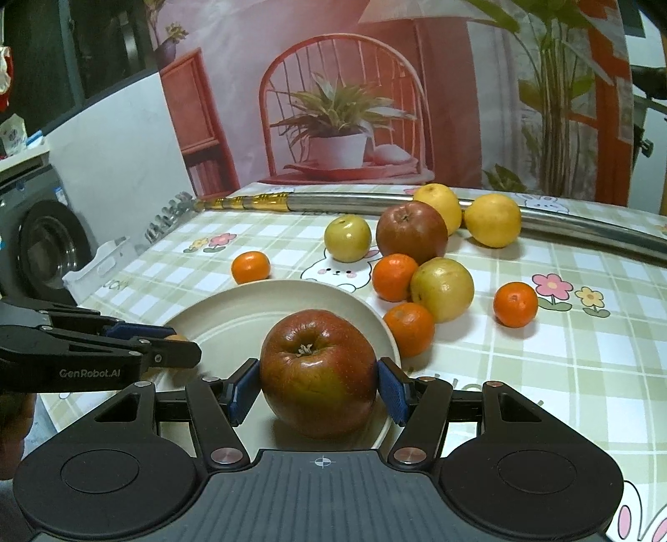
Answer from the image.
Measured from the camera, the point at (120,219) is 128 cm away.
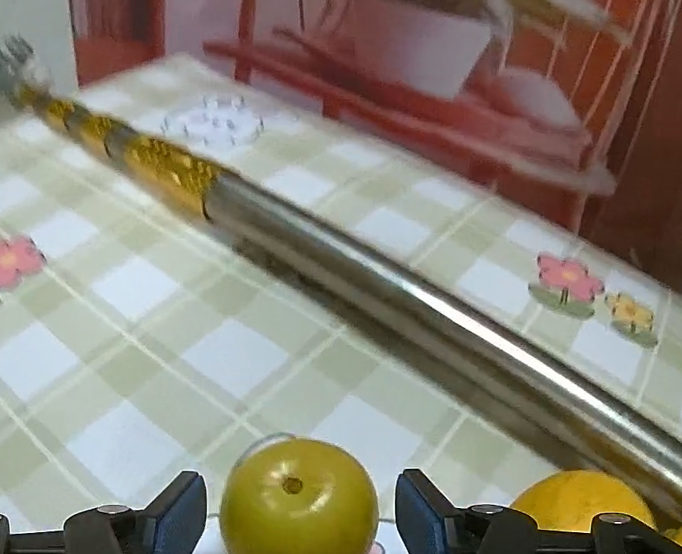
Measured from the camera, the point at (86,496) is 18 cm away.
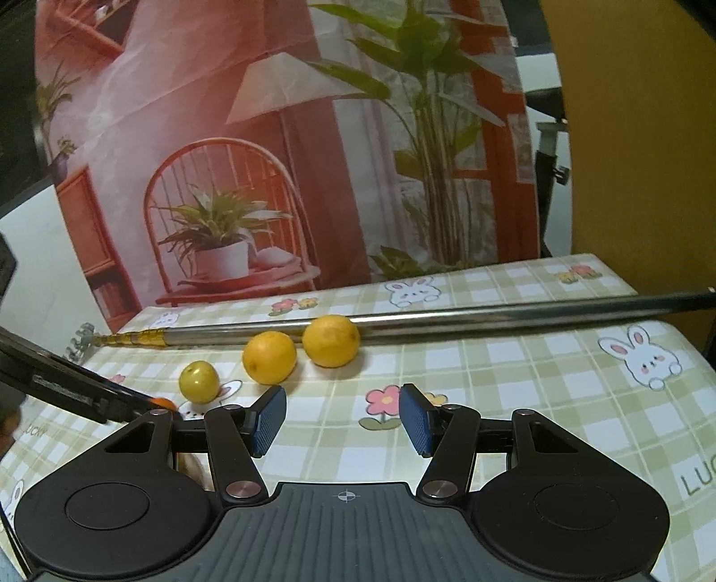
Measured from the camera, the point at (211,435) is 8 cm away.
